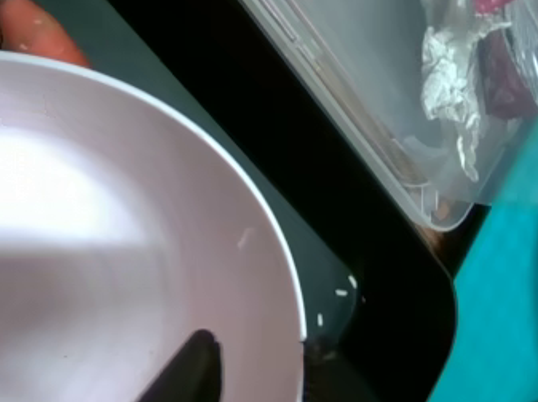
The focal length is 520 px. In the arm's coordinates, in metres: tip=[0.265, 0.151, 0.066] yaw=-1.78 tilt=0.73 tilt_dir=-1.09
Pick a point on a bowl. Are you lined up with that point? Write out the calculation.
Bowl: at (50, 248)
Where the gripper would land if it went straight down: (114, 276)
Error right in the image ≈ -0.021 m
Error up in the image ≈ 0.012 m
Image right, in the arm's axes = (cos(yaw), sin(yaw)) = (cos(-1.78), sin(-1.78)) = (-0.208, -0.978)
Image up, in the arm's axes = (-sin(yaw), cos(yaw)) = (0.978, -0.208)
Move = error right × image right + error up × image up = -0.021 × (-0.208, -0.978) + 0.012 × (0.978, -0.208) = (0.016, 0.018) m
Target = tip + move = (0.265, 0.151) + (0.016, 0.018) = (0.281, 0.169) m
Distance to move = √(0.016² + 0.018²) = 0.024 m
Lined up (within 0.02 m)? 0.024 ≥ 0.02, so no
